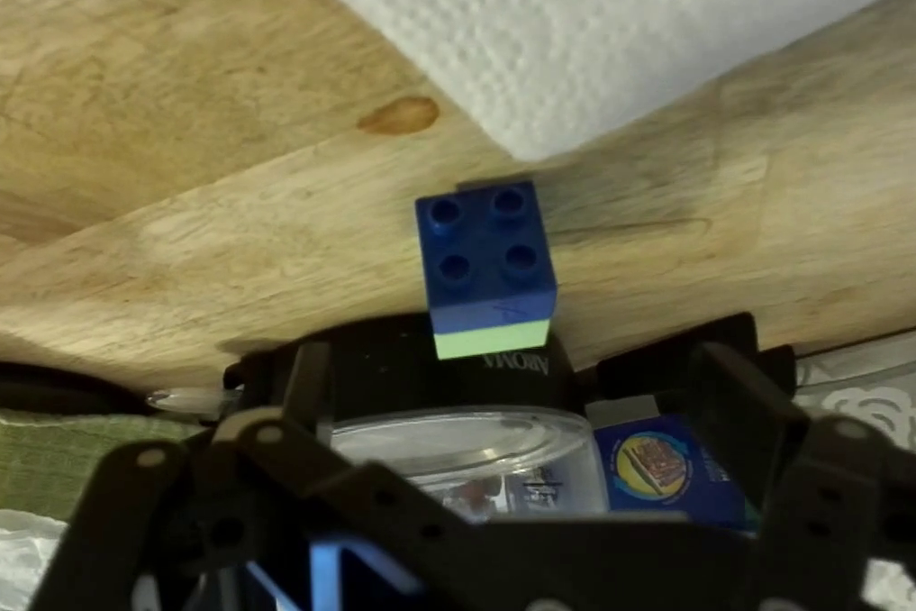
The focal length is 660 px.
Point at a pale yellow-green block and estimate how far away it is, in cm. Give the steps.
Pixel: (493, 340)
Endpoints: (436, 347), (547, 332)
Apparent span = sqrt((547 - 436)^2 + (347 - 332)^2) = 112 px
Actual span: about 3.2 cm
Depth = focal length * actual span / apparent span = 660 * 3.2 / 112 = 18.9 cm
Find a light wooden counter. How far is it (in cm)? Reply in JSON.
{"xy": [123, 114], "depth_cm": 13.4}
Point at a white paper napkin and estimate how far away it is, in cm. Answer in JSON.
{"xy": [601, 33], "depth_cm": 11.8}
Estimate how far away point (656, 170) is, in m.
0.176
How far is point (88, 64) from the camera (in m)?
0.121
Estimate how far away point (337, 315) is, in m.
0.243
